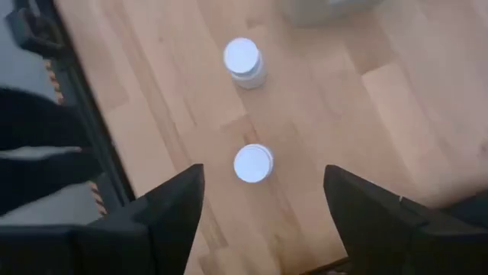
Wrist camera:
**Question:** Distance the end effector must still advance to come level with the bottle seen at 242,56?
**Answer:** 155 mm

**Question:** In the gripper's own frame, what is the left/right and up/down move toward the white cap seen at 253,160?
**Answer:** Left: 2 mm and down: 46 mm

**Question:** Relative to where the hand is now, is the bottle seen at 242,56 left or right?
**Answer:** Left

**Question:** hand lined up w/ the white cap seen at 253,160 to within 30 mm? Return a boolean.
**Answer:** False

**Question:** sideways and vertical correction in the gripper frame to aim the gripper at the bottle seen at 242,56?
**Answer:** Left: 12 mm and up: 45 mm

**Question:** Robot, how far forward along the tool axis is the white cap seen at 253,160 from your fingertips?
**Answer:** 114 mm

